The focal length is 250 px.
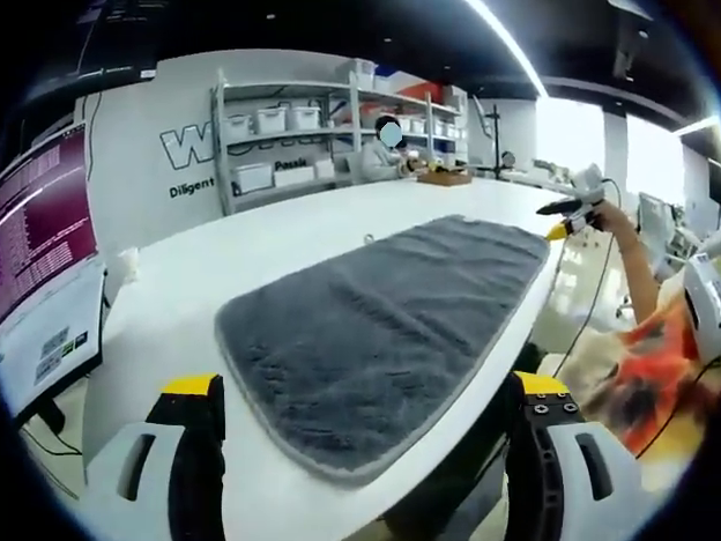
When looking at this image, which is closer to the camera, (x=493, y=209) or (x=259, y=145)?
(x=493, y=209)

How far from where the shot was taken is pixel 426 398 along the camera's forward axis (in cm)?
19.5

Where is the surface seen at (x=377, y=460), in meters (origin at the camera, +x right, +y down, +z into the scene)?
(0.012, 0.145, 0.146)

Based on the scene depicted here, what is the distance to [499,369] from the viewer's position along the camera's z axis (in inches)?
8.39

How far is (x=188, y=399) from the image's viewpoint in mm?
72

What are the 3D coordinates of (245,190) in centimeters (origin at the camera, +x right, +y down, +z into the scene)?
(-116.2, -80.9, 219.2)

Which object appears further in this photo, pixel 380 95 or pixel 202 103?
pixel 380 95

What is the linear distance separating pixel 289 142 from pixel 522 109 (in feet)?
17.064

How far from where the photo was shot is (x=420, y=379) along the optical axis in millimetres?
215

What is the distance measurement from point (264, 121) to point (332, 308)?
88.59 inches

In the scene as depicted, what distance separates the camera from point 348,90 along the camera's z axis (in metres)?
2.371

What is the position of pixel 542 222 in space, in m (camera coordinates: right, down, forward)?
(0.626, -0.166, 0.664)

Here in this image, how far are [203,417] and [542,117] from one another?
639.3 centimetres

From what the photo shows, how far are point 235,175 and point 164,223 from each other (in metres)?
0.950

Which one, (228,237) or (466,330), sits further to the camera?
(228,237)

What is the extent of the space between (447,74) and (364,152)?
3.719m

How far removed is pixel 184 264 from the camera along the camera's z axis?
535mm

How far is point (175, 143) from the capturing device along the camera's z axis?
5.799ft

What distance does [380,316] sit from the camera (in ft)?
1.002

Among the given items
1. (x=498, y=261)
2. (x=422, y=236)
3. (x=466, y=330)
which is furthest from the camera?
(x=422, y=236)

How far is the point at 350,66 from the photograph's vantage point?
227.6 centimetres

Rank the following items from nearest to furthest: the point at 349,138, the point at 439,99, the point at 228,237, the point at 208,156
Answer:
1. the point at 228,237
2. the point at 208,156
3. the point at 349,138
4. the point at 439,99

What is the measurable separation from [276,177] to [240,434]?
2557mm
